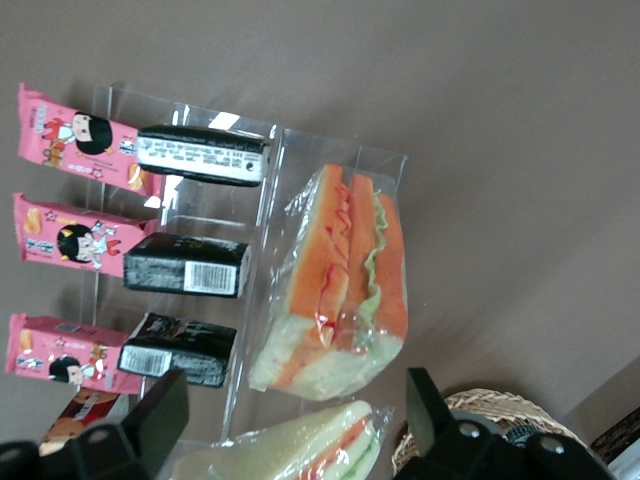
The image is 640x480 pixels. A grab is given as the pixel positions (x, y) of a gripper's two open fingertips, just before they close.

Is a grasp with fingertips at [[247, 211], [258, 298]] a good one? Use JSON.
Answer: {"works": false, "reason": "blocked"}

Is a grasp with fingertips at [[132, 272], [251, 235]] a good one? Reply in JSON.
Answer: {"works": false, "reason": "blocked"}

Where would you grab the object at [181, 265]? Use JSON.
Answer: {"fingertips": [[184, 213], [194, 301]]}

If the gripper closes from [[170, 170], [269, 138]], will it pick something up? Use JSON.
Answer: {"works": false, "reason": "finger_hits_object"}

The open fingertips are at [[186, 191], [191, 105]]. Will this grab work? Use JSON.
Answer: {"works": true}

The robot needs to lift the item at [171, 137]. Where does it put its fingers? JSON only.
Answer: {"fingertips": [[211, 194], [215, 110]]}

